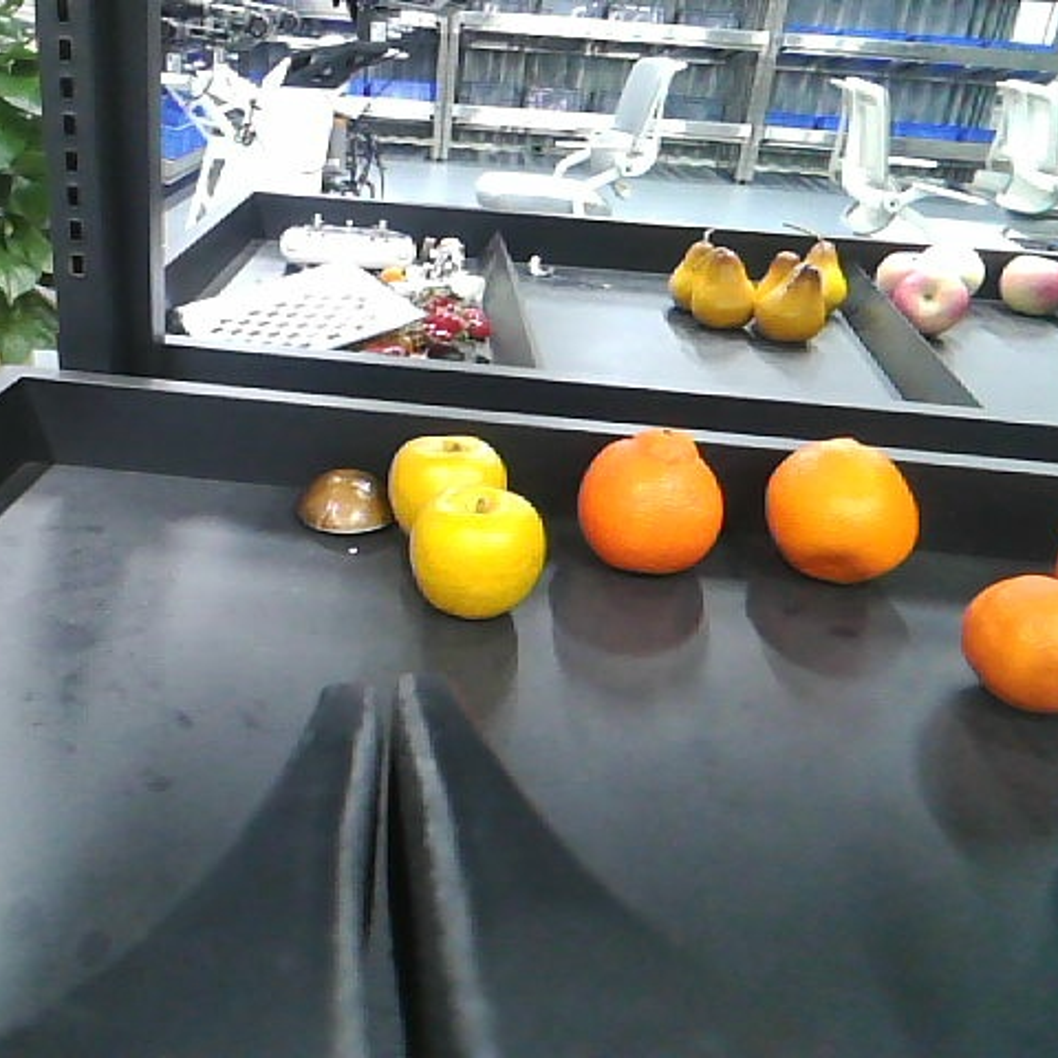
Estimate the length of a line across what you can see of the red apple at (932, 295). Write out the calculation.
Actual span: about 8.9 cm
Edge pixels: (910, 271), (956, 322)
Span in pixels = sqrt((956 - 910)^2 + (322 - 271)^2) = 69 px
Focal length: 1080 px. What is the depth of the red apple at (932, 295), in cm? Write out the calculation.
Depth = focal length * actual span / span in pixels = 1080 * 8.9 / 69 = 139.3 cm
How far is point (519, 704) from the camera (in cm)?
59.8
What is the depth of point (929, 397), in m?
1.11
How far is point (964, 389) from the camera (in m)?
1.04
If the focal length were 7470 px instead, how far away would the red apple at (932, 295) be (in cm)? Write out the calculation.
Depth = focal length * actual span / span in pixels = 7470 * 8.9 / 69 = 963.5 cm
